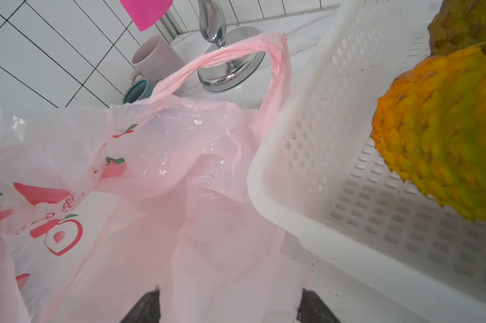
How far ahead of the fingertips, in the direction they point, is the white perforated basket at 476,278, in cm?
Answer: 5.5 cm
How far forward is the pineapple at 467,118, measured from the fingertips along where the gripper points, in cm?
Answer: 6.5 cm
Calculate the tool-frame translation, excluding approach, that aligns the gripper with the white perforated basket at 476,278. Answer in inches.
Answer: 7.1 in right, then 1.9 in down
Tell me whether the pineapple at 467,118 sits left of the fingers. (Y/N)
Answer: N
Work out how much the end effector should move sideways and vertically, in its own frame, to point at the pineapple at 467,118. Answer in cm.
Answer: 13.3 cm right, then 5.9 cm up
